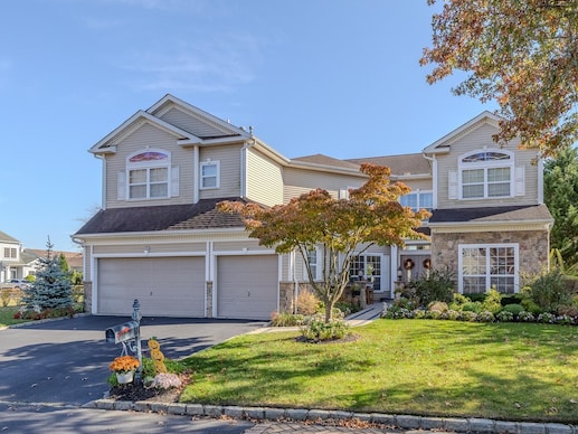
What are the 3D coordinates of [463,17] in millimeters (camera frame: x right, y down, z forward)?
(3411, -3902, 8360)

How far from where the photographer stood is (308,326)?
11.4 meters

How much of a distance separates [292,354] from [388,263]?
46.9 ft

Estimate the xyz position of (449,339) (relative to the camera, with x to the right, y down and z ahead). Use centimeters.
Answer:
(386, 293, 1038)

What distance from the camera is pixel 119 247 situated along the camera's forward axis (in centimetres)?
1774

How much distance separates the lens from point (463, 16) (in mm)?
8352

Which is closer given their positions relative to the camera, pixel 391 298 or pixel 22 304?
pixel 22 304

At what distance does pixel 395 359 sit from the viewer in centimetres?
856

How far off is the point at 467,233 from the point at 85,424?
14.7 metres

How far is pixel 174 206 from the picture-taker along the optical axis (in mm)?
17779

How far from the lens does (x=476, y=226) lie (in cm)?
1672

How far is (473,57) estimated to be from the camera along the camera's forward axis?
8.91m

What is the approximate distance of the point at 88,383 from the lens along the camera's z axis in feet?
27.6

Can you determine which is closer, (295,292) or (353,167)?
(295,292)

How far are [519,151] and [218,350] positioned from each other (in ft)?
46.5

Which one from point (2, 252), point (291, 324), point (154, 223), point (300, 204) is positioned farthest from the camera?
point (2, 252)

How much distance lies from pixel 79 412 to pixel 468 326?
998 cm

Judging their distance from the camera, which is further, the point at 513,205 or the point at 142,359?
the point at 513,205

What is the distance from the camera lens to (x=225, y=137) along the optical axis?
1712 cm

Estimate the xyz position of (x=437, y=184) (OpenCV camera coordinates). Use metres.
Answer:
(6.41, -1.42, 18.58)

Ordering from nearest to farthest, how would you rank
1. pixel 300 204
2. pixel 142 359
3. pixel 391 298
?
1. pixel 142 359
2. pixel 300 204
3. pixel 391 298

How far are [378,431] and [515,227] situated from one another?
13.1m

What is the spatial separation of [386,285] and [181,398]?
1680cm
